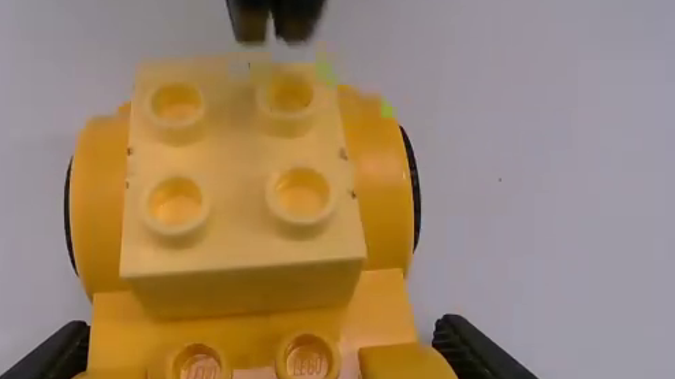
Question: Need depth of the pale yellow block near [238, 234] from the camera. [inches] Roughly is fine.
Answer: Roughly 3 inches

